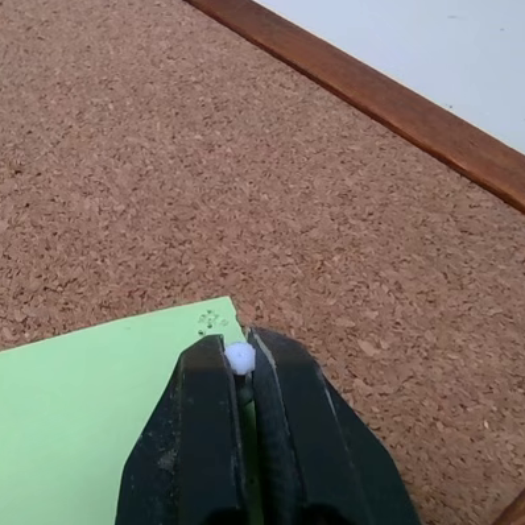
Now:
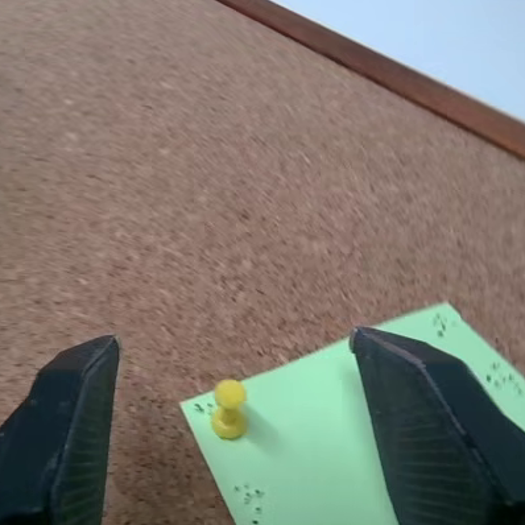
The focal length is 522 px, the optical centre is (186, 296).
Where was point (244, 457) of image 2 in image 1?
out of view
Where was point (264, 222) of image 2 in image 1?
[38, 177]
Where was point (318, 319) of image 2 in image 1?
[61, 287]
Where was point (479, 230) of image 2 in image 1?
[279, 183]
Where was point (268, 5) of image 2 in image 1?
out of view
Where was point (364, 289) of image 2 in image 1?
[126, 252]
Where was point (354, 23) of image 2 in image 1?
out of view
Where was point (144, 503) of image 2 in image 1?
out of view
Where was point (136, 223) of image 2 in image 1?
out of view
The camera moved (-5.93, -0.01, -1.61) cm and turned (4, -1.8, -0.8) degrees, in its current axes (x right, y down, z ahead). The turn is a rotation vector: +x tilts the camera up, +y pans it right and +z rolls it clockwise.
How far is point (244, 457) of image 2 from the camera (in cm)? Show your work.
Match in image 1: out of view, so can't triangulate
Depth: about 11.2 cm
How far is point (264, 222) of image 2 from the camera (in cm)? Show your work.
Match in image 1: (38, 177)
Lens distortion: small
Without the rotation = (38, 177) rotated by (-4, 1.8, 0.8) degrees = (59, 214)
Disparity in x = 59 - 264 = -205 px
Pixels from centre = 59 - 186 = -127 px
Depth = (focal length * move right - pixels from centre * move ahead) / disparity = (522 * (-5.93) - (-127) * (-1.61)) / (-205) = (-3095.46 - 204.47) / (-205) = -3299.93 / (-205) = 16.1 cm
